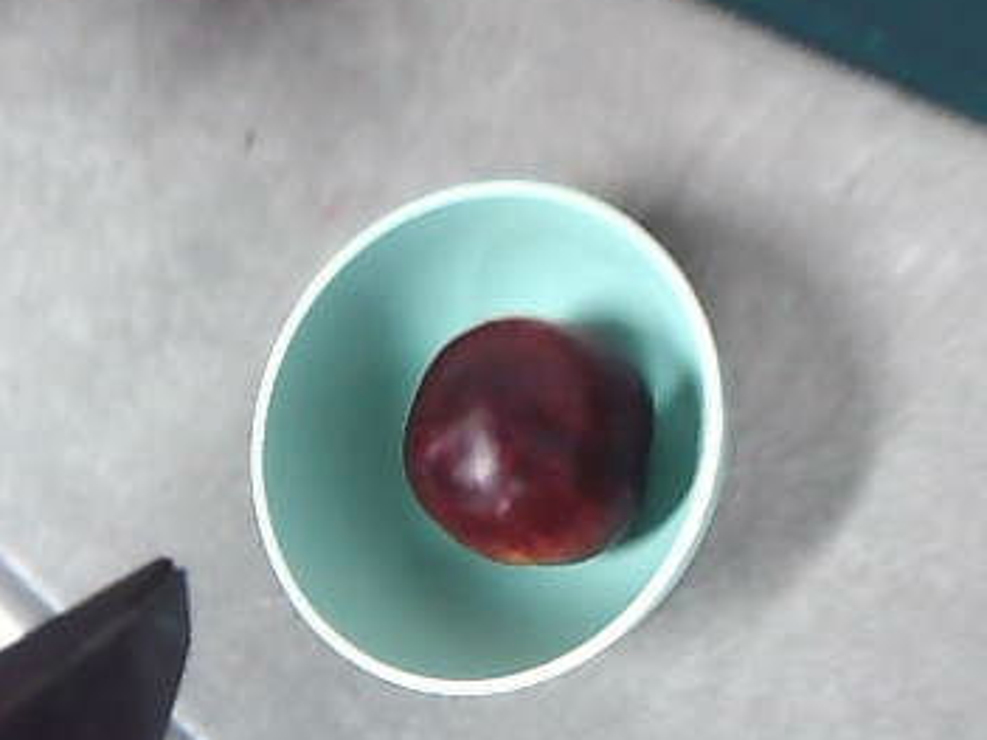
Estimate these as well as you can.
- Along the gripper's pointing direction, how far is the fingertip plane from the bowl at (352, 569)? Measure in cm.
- 16.8 cm.
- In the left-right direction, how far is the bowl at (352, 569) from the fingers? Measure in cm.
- Left 6.4 cm.
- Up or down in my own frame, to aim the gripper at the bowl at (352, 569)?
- Down.
